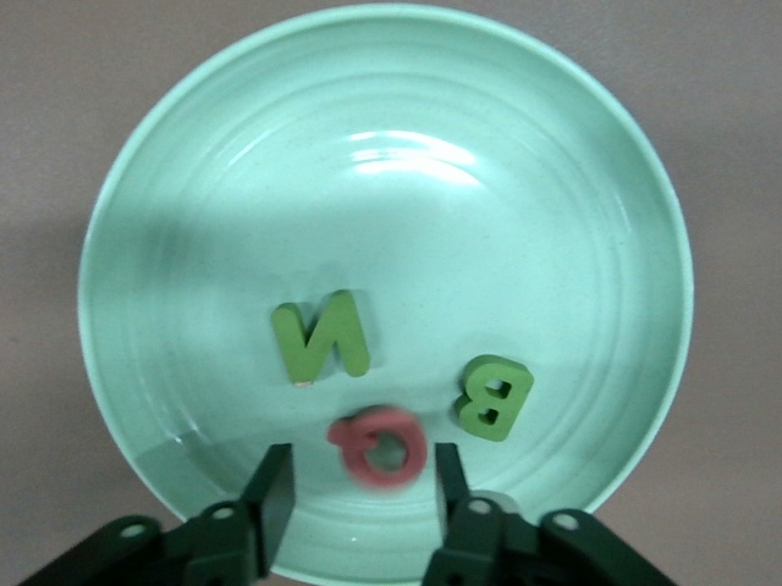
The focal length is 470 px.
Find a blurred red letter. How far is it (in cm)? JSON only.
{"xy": [381, 446], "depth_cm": 18.0}
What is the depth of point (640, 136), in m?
0.14
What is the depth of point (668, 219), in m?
0.15
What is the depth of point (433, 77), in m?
0.15
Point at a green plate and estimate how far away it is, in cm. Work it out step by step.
Pixel: (587, 183)
Endpoints: (99, 407), (664, 172)
Size in pixels = √((664 − 99)² + (407 − 172)²) = 612 px
Physical size ≈ 19.2 cm
Depth = focal length × physical size ÷ size in pixels = 470 × 19.2 ÷ 612 = 14.7 cm
